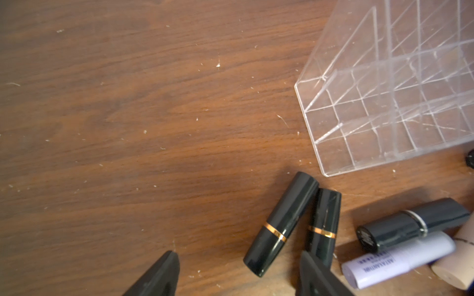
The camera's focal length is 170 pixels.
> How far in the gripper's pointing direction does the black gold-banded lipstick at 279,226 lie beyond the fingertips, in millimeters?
29
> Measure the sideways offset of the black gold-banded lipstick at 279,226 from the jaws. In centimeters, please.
right 3.1
